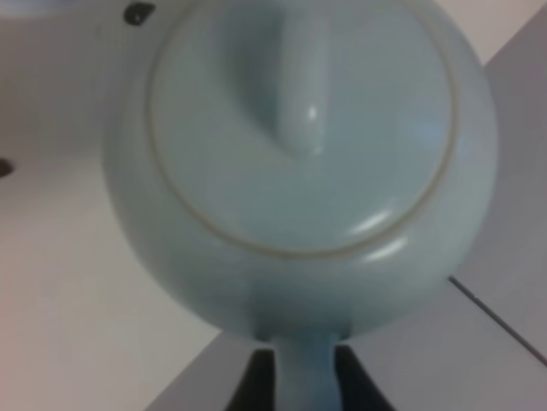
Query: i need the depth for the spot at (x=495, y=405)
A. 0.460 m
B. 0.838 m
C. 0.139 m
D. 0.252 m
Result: A.
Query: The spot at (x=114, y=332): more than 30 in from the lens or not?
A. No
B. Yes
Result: A.
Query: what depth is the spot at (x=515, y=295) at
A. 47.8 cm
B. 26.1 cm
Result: A.
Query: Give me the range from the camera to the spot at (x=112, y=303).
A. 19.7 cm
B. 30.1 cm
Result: B.
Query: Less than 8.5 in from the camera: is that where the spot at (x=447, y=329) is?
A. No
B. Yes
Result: A.
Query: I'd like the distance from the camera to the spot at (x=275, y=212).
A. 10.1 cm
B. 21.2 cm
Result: A.
